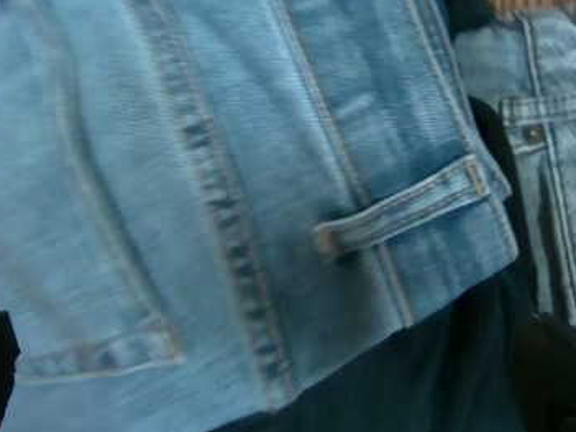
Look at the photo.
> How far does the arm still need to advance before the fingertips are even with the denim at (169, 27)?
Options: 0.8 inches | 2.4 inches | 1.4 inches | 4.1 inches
4.1 inches
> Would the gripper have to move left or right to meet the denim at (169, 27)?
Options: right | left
left
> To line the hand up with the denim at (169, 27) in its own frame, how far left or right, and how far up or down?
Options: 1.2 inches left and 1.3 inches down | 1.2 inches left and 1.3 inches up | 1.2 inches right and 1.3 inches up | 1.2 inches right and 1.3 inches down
1.2 inches left and 1.3 inches up
